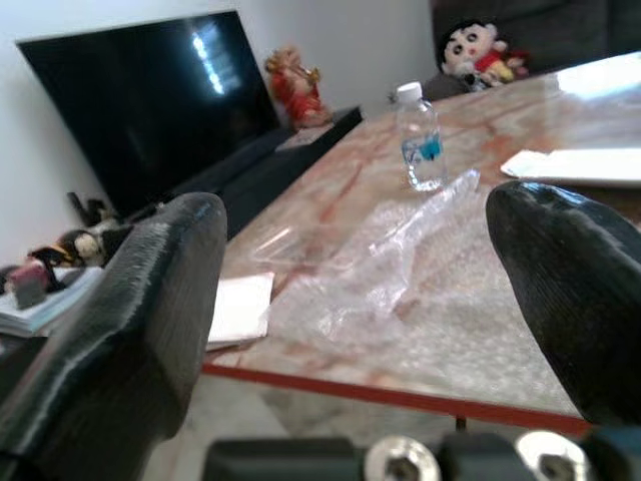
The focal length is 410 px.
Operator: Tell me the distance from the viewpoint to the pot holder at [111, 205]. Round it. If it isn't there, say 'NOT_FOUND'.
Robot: NOT_FOUND
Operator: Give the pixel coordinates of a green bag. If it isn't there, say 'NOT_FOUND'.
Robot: NOT_FOUND
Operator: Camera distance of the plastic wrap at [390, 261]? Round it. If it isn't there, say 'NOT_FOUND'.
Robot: 38 cm
